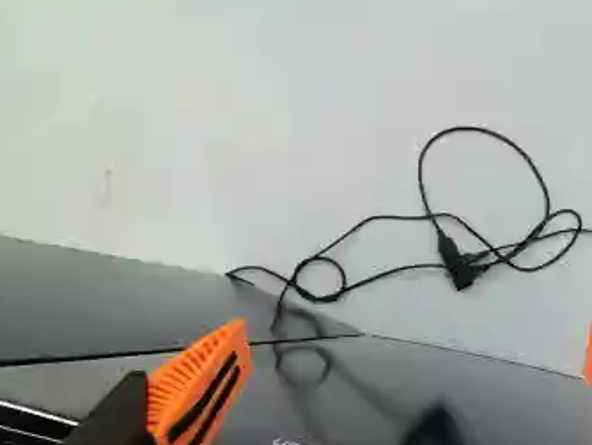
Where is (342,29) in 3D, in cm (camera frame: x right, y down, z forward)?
(13.1, -52.6, 118.7)

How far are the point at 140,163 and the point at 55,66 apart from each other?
0.549 meters

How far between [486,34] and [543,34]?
0.138 metres

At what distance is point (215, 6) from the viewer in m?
1.415

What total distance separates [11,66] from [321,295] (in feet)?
4.686

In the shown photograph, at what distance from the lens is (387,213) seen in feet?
3.292

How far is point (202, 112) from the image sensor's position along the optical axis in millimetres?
1334

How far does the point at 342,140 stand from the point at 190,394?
3.300 feet

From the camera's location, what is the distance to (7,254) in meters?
0.595

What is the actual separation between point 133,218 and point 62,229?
10.45 inches

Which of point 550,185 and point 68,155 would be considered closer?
point 550,185

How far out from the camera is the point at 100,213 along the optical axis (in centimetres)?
142.0

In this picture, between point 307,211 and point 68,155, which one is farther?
point 68,155

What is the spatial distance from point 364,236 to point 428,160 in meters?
0.240

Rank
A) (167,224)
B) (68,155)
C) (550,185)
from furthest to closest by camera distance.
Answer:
(68,155) > (167,224) > (550,185)

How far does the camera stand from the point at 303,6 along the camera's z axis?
1.266 metres

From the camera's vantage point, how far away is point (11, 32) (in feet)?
5.984

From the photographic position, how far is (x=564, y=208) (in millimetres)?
816

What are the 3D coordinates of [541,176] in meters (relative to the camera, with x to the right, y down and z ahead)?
(0.542, -0.107, 0.854)

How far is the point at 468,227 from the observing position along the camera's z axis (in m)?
0.904

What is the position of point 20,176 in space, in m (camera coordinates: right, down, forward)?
(-0.831, -0.140, 1.619)

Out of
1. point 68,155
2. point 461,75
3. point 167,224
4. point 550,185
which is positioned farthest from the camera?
point 68,155

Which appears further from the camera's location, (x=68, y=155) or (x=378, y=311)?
(x=68, y=155)
